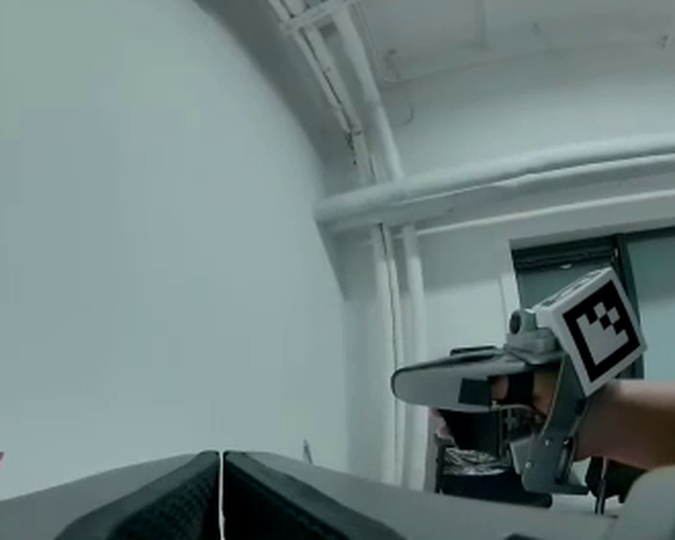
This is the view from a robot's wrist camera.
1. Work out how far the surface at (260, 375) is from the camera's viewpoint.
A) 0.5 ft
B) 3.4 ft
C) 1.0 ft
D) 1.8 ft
B)
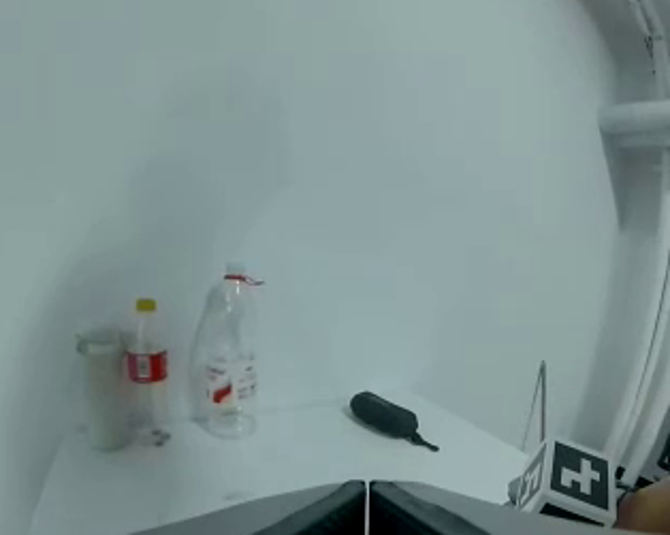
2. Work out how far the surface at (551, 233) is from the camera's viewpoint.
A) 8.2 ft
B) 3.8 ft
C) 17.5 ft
B)
